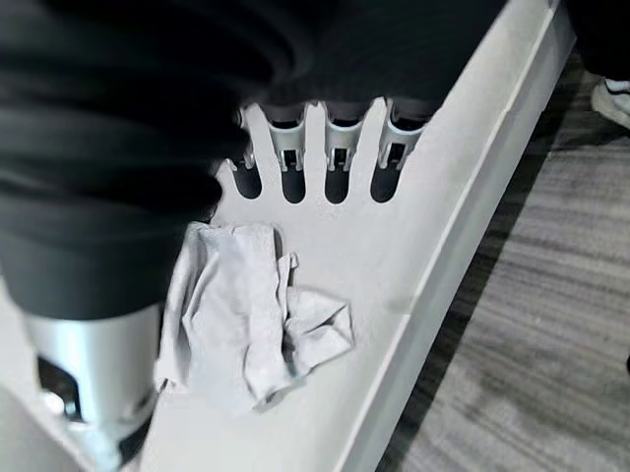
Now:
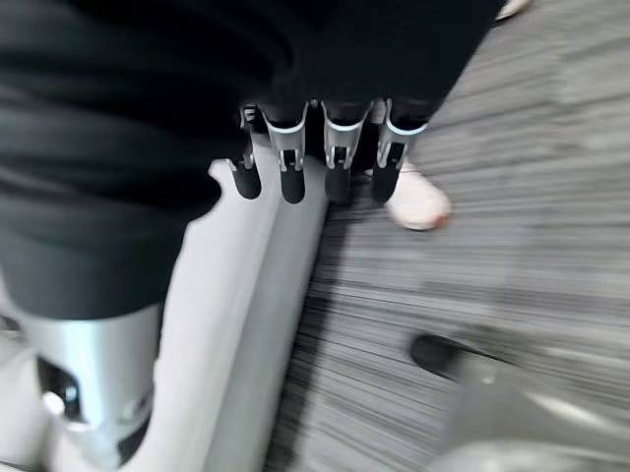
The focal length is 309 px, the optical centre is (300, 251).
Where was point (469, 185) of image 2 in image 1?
out of view
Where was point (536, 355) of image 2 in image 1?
out of view
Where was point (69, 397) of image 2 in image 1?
on the gripper
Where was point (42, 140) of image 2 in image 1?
on the gripper
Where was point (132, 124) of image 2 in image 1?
on the gripper
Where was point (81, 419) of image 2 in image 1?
on the gripper
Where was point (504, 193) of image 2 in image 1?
out of view
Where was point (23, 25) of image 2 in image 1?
on the gripper
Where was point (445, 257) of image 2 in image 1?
out of view
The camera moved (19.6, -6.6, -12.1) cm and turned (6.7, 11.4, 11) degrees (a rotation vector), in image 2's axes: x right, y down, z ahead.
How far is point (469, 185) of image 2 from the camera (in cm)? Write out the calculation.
Match in image 1: out of view, so can't triangulate
Depth ≈ 61.7 cm
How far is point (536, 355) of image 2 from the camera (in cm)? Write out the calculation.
Match in image 1: out of view, so can't triangulate
Depth ≈ 49.3 cm
